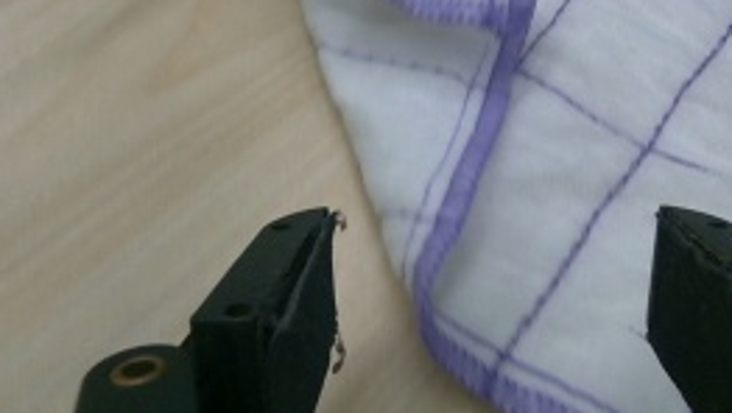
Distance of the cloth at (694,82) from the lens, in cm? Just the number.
17.1
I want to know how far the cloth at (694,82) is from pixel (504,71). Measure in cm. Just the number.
5.9
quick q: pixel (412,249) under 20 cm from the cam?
Yes
